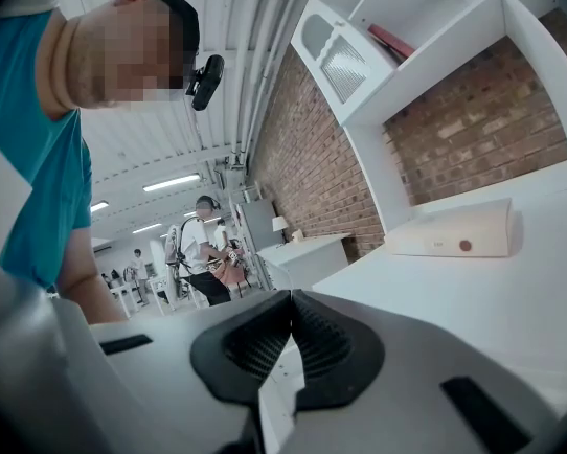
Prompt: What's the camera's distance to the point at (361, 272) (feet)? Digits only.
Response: 1.3

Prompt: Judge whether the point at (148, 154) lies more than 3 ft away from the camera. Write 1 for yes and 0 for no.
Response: 1

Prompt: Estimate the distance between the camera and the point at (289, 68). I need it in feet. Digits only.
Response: 3.7

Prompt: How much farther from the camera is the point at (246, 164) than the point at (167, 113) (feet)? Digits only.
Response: 6.4

